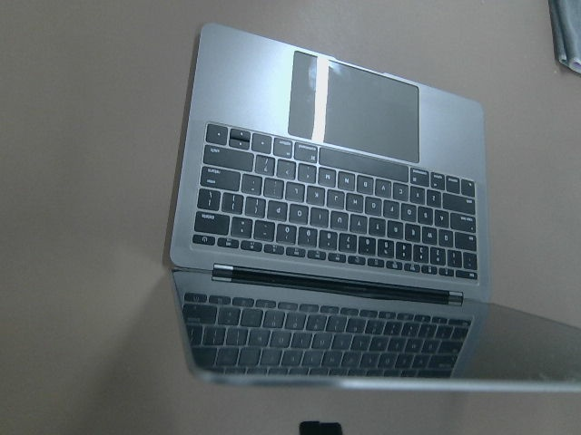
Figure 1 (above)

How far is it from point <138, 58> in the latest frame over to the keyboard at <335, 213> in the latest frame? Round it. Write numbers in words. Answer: twenty-one centimetres
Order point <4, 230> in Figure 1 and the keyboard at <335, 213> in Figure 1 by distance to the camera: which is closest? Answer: point <4, 230> in Figure 1
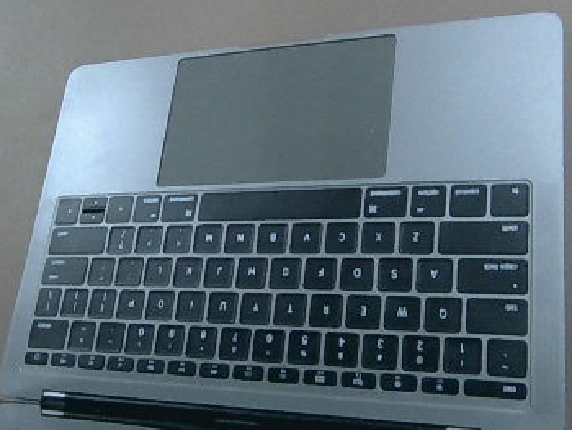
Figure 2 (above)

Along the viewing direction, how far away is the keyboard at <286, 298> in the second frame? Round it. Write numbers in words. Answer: thirty-eight centimetres
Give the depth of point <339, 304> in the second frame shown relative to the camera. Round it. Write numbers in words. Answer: thirty-seven centimetres
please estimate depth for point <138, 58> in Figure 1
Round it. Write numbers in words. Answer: thirty-five centimetres
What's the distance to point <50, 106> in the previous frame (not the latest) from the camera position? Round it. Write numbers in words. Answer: thirty-two centimetres
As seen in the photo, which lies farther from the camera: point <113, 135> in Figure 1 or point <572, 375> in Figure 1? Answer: point <113, 135> in Figure 1
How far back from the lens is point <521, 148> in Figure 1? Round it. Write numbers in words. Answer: forty-eight centimetres
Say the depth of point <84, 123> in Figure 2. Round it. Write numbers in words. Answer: forty-eight centimetres
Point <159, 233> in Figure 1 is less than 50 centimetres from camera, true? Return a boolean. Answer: true
